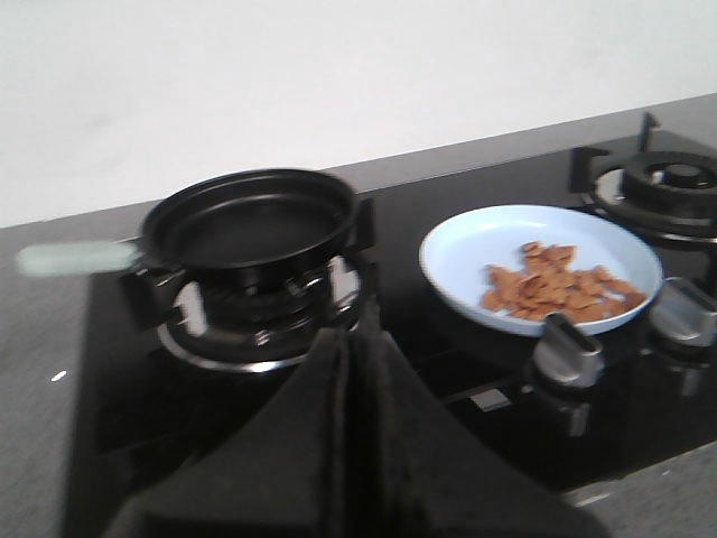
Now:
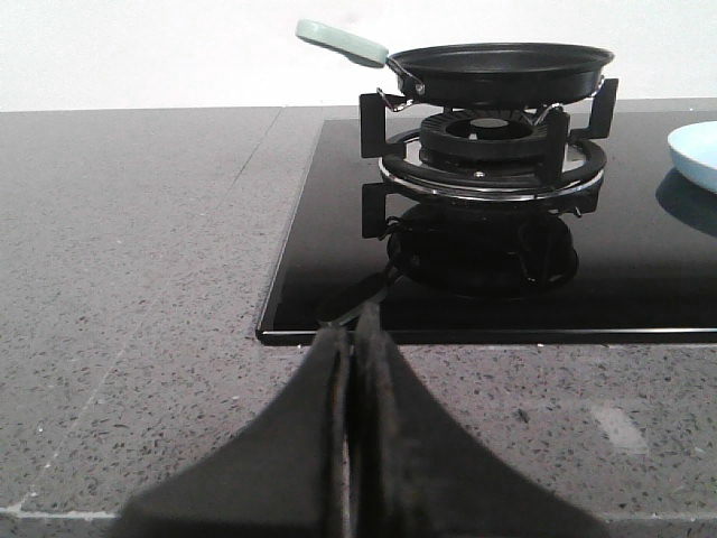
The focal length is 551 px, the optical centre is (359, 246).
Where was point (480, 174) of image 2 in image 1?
[263, 337]
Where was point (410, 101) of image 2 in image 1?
[176, 273]
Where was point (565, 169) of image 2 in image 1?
[339, 309]
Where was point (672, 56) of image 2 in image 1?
[427, 110]
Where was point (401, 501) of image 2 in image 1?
on the gripper
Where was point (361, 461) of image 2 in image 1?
on the gripper
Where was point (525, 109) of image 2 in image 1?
[289, 279]
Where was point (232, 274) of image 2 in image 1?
out of view
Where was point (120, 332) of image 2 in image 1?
out of view
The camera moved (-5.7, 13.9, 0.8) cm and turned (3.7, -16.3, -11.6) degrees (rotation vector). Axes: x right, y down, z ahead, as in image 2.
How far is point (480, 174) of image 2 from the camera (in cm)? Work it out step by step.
Match in image 1: (263, 337)
Lens distortion: small
With the camera's turn undone = (263, 337) rotated by (-3.7, 16.3, 11.6) degrees = (400, 367)
Parallax in y = 367 − 174 = 193 px
Pixels from centre = 367 − 246 = 121 px
Depth = (focal length × move down − pixels from centre × move ahead) ÷ parallax = (551 × 13.9 − 121 × 0.8) ÷ 193 = (7658.9 − 96.8) ÷ 193 = 7562.1 ÷ 193 = 39.2 cm
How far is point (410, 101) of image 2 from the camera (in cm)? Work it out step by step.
Match in image 1: (176, 273)
Lens distortion: small
With the camera's turn undone = (176, 273) rotated by (-3.7, 16.3, 11.6) degrees = (333, 286)
Parallax in y = 286 − 101 = 185 px
Pixels from centre = 286 − 246 = 40 px
Depth = (focal length × move down − pixels from centre × move ahead) ÷ parallax = (551 × 13.9 − 40 × 0.8) ÷ 185 = (7658.9 − 32) ÷ 185 = 7626.9 ÷ 185 = 41.2 cm
